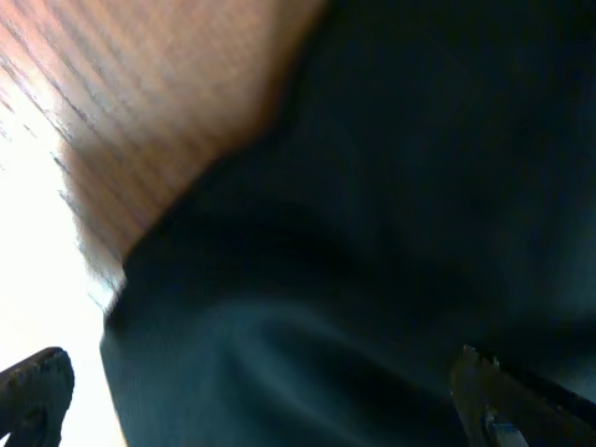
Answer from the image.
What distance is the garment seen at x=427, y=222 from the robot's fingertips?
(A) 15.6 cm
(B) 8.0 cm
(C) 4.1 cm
B
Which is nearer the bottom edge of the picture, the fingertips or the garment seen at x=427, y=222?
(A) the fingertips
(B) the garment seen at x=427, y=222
A
